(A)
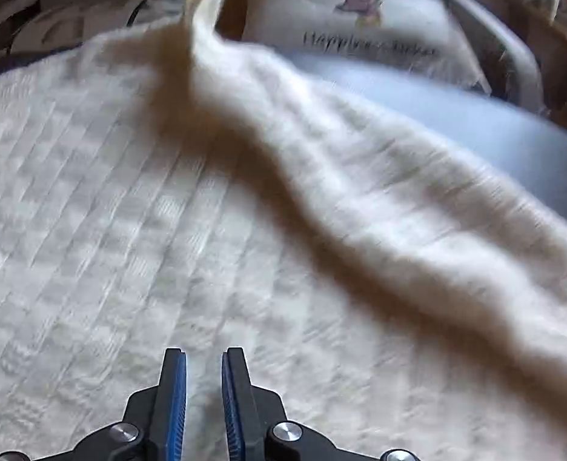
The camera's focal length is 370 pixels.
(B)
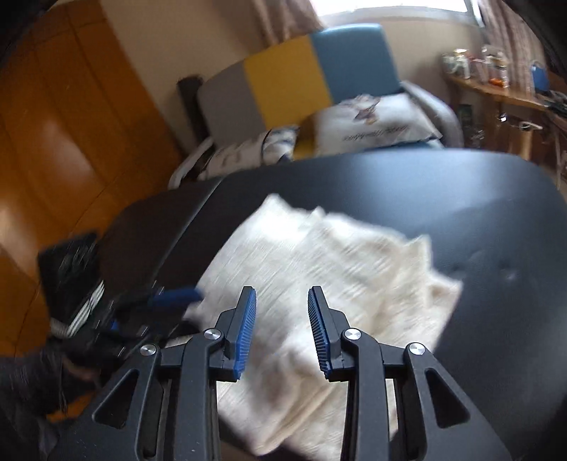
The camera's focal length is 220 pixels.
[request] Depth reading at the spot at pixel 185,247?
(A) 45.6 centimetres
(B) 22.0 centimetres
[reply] (A) 45.6 centimetres
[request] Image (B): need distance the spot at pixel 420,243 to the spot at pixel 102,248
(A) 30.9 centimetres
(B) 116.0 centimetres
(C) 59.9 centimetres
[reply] (B) 116.0 centimetres
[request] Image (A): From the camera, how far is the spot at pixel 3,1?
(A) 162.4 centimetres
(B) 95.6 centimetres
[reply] (B) 95.6 centimetres
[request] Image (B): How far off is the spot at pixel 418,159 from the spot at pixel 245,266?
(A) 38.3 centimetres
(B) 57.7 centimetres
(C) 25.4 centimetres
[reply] (A) 38.3 centimetres
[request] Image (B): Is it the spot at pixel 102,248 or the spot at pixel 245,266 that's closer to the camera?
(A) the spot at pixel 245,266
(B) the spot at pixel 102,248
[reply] (A) the spot at pixel 245,266
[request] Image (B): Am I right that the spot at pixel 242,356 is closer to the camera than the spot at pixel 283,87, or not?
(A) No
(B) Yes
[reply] (B) Yes
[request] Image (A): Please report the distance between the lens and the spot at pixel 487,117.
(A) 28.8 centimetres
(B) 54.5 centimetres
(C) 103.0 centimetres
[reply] (A) 28.8 centimetres
